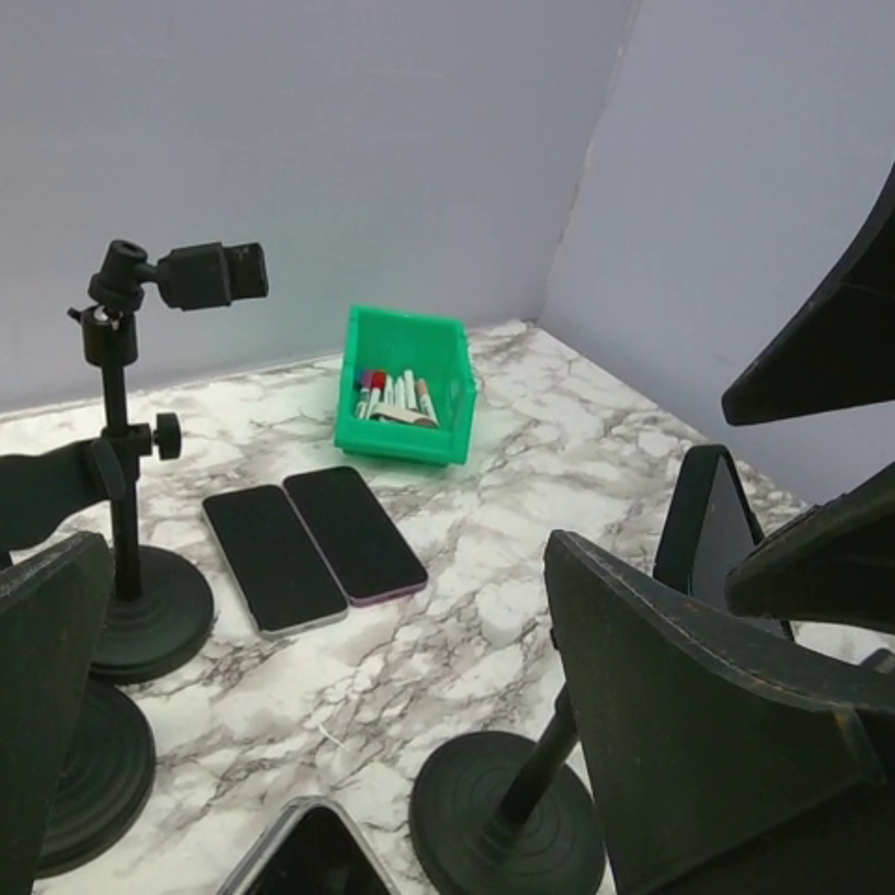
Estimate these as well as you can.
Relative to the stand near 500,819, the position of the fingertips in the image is higher.
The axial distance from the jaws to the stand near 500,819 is 2.3 centimetres.
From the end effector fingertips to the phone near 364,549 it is 42.8 centimetres.
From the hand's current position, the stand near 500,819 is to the right.
